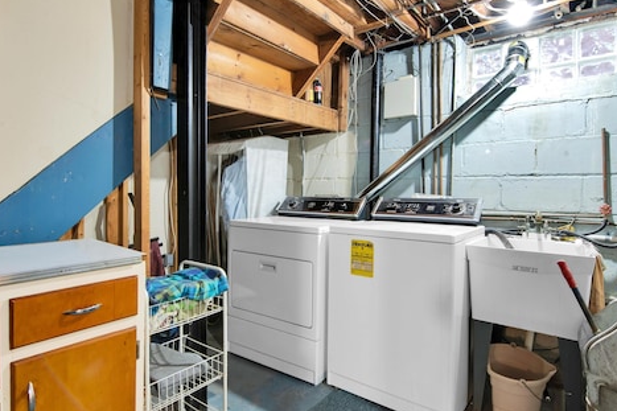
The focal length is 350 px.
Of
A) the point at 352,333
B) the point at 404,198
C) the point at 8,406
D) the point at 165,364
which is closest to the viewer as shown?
the point at 8,406

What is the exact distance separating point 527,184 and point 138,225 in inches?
93.7

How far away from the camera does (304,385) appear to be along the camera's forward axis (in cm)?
215

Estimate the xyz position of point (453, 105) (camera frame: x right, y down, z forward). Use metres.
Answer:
(1.09, -0.76, 2.62)

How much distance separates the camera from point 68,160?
1.56 m

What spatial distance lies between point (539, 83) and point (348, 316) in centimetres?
194

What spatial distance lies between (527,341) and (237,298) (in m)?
1.80

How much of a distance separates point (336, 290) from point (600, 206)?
1634 mm

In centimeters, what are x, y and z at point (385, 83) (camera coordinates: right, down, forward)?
(64, -102, 289)

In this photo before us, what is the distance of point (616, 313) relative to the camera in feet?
5.47

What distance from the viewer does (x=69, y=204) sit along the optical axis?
1563 millimetres

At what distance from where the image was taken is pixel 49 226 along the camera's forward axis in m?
1.51

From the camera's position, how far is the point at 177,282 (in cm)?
148

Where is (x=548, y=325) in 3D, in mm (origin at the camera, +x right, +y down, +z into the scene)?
(1083, 537, 1628)

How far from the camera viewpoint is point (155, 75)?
177cm

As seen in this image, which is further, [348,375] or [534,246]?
[348,375]

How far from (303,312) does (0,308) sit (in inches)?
58.2

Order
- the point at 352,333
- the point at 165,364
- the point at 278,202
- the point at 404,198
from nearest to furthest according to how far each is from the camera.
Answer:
the point at 165,364, the point at 352,333, the point at 404,198, the point at 278,202

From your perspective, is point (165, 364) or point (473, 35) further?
point (473, 35)

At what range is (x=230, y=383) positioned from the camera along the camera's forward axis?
7.05 feet

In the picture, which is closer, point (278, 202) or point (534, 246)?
point (534, 246)

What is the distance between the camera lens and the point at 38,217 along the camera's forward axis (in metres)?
1.48

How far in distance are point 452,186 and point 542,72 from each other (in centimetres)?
93
